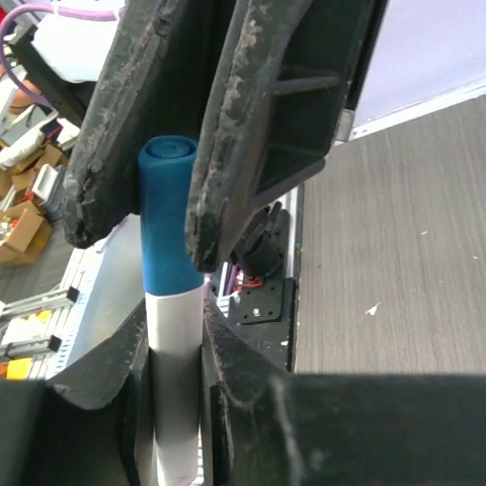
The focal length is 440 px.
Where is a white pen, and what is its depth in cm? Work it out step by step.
Pixel: (176, 354)
Opposite edges: (146, 312), (202, 309)
Size in the image = √((202 - 146)² + (312 - 309)²) = 56 px
Real size ≈ 1.2 cm
Depth = focal length × real size / size in the image = 440 × 1.2 / 56 = 9.4 cm
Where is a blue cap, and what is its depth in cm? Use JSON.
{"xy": [169, 217], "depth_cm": 7.8}
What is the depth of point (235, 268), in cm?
71.0
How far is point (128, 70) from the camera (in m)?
0.07
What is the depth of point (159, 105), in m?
0.07
